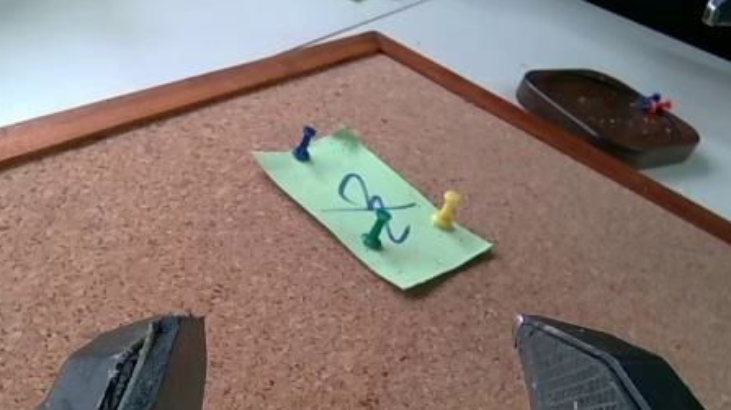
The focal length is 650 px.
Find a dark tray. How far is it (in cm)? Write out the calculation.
Location: (566, 102)
Opposite edges: (522, 80), (694, 151)
Apparent size = sqrt((694 - 522)^2 + (151 - 80)^2) = 186 px
Physical size: about 10.4 cm
Distance = focal length * physical size / apparent size = 650 * 10.4 / 186 = 36.3 cm
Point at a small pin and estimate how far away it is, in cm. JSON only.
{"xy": [650, 102], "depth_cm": 37.0}
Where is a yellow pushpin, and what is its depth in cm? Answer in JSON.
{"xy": [447, 209], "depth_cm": 24.0}
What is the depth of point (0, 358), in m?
0.156
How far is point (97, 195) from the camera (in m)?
0.210
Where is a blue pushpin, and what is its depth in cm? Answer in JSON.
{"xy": [303, 146], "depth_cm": 25.2}
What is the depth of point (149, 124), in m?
0.249
